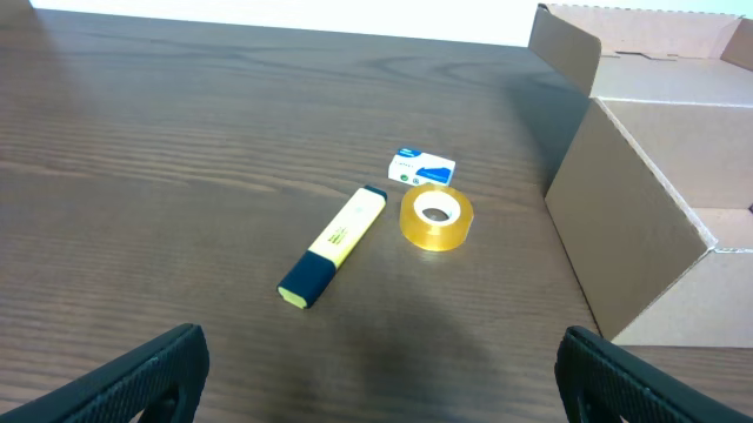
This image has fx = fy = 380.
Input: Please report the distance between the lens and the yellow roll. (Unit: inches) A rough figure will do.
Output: 11
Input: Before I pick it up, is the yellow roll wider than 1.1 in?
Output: yep
